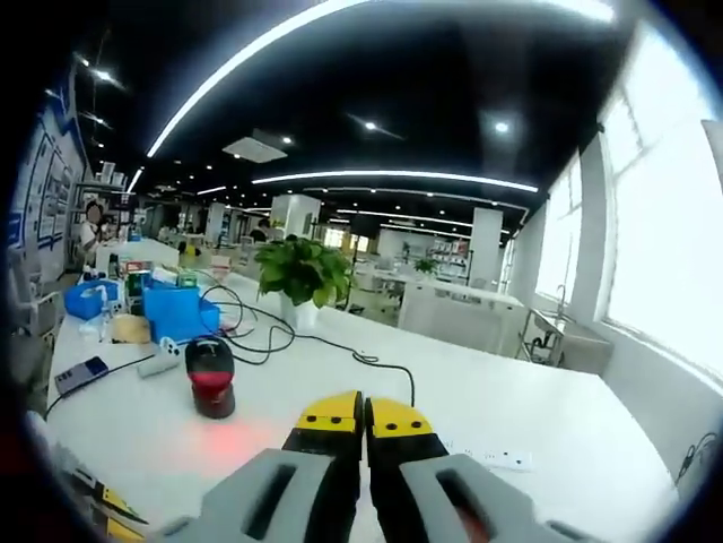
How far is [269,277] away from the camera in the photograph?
69.5cm

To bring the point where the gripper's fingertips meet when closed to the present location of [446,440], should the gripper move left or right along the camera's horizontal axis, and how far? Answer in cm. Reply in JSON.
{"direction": "right", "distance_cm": 12.0}

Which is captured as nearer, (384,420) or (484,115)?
(384,420)

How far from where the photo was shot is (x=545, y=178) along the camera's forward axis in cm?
285.4

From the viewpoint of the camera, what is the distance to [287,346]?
2.065ft

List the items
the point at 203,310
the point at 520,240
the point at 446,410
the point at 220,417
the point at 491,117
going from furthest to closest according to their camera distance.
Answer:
the point at 520,240 → the point at 491,117 → the point at 203,310 → the point at 446,410 → the point at 220,417

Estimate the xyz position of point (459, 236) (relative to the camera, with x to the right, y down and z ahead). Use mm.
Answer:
(1730, -850, 4617)

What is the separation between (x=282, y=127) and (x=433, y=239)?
3.47 meters

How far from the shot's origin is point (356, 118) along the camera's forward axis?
262.1 centimetres

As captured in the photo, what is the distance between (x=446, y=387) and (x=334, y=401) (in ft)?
1.76

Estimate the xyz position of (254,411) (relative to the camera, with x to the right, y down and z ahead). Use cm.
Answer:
(-21.4, 23.7, 34.1)

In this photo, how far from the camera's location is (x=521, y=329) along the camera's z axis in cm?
237.2

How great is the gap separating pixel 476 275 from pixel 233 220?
17.923ft

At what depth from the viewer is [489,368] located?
66.7 centimetres

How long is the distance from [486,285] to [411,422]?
16.667ft

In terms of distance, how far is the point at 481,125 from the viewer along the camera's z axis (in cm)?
224.1

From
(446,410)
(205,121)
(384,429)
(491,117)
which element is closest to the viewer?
(384,429)

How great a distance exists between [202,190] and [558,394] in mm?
7061

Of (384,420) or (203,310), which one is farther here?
(203,310)

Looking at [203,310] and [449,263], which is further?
[449,263]

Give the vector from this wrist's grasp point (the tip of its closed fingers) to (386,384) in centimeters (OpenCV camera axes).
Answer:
(1.9, 19.6, 40.6)

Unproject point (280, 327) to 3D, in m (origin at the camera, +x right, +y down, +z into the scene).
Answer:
(-0.316, 0.165, 0.755)

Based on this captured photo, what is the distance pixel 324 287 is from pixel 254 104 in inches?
124.27

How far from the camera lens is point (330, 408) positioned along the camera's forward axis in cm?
8.8

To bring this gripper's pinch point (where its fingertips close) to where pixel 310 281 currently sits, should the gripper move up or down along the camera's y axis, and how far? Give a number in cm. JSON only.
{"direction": "up", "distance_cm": 4.8}

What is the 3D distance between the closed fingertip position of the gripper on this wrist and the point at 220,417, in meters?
0.36

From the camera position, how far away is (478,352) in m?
0.80
